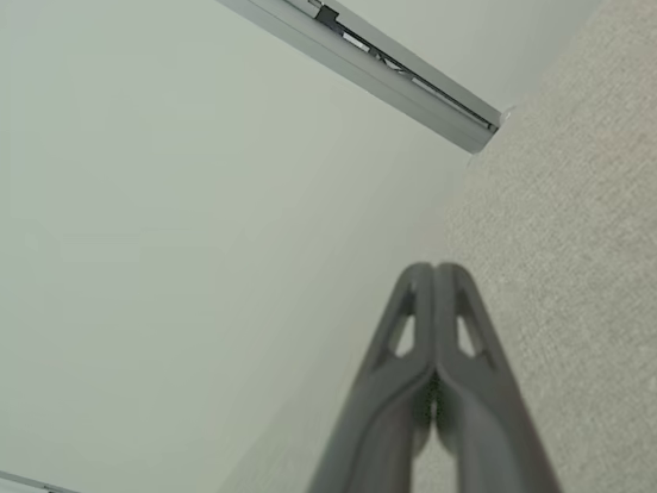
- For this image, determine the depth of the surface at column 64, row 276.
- Roughly 0.894 meters.
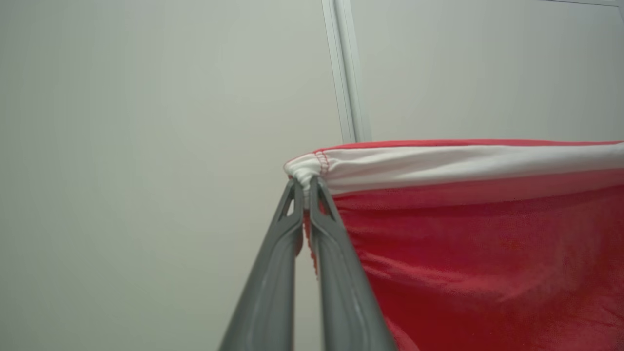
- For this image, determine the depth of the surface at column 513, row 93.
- Roughly 0.602 meters.
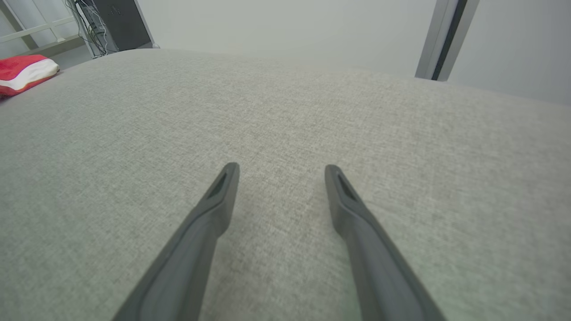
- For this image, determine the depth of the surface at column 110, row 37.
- Roughly 1.803 meters.
